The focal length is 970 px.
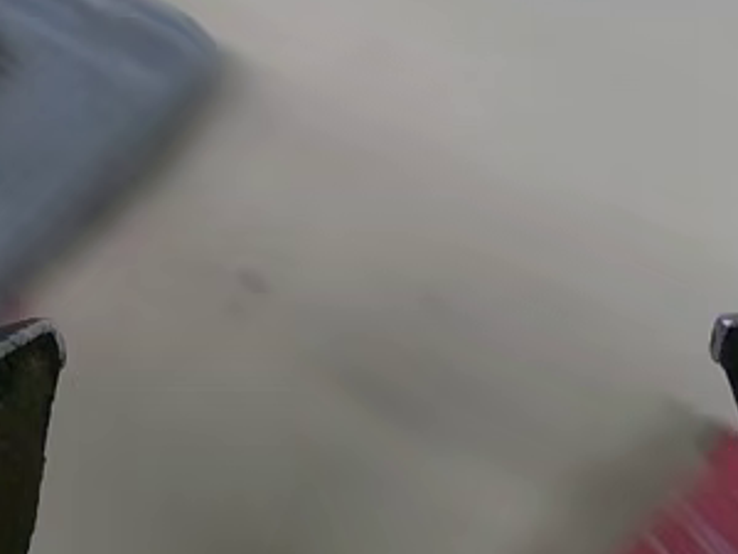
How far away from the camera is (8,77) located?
0.24m

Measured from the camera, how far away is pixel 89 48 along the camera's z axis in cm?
24.3

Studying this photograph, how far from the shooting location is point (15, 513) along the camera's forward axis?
83 mm

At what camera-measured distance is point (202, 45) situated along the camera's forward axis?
0.24m

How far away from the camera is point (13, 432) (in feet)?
0.28

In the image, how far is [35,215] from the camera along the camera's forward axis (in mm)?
211
